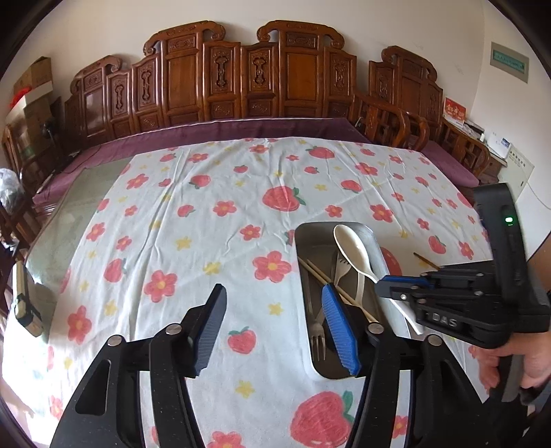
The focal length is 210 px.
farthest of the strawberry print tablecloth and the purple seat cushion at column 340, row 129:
The purple seat cushion
